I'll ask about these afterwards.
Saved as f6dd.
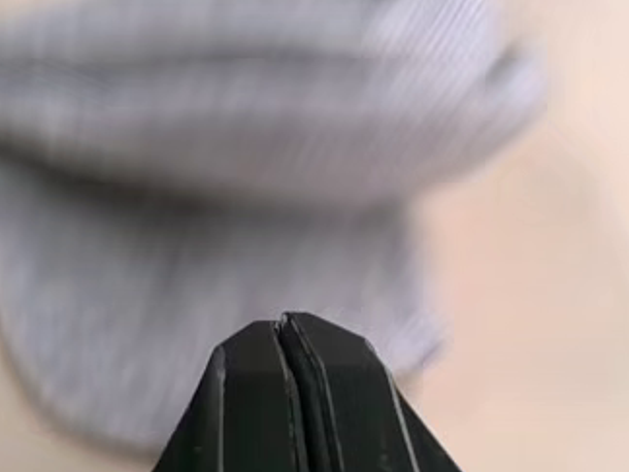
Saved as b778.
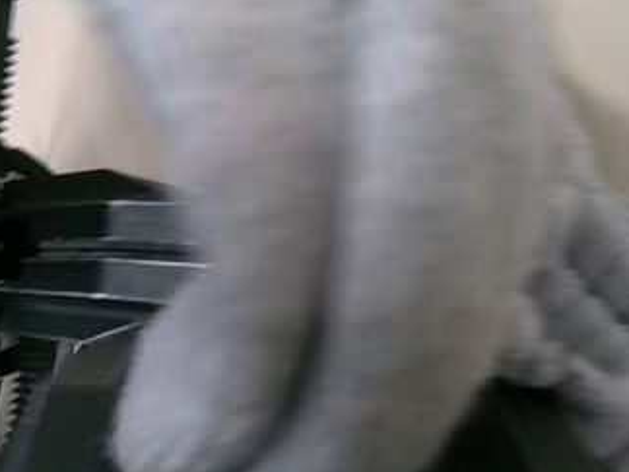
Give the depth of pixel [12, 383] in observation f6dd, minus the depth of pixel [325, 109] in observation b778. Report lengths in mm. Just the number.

50

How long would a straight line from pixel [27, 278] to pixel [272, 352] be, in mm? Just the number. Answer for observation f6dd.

64

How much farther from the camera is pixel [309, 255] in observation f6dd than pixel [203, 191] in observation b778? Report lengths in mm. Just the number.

66

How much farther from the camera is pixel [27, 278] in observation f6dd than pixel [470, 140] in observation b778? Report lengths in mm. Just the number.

64

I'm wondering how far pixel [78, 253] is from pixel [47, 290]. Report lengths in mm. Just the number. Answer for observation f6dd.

8

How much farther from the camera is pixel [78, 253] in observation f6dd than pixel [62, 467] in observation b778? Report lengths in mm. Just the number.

68

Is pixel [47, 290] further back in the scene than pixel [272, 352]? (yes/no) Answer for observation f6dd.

yes

